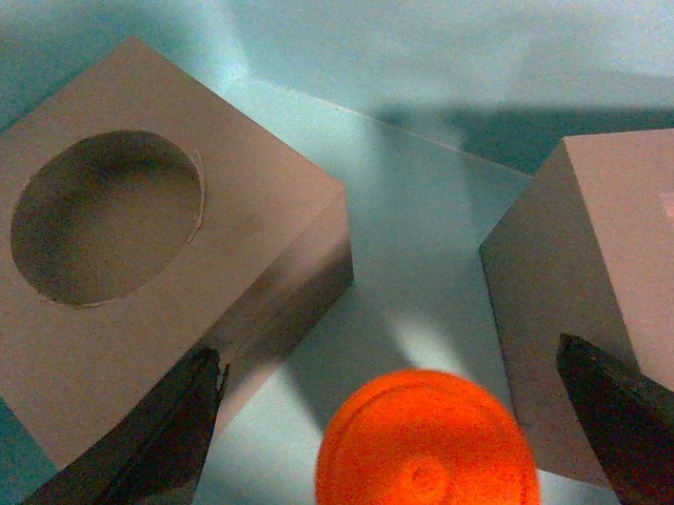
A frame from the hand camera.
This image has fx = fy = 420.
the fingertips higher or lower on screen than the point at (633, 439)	Higher.
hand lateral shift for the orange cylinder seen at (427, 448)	Right by 1.0cm.
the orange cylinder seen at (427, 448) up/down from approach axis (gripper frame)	Down by 0.4cm.
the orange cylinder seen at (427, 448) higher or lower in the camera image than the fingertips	Lower.
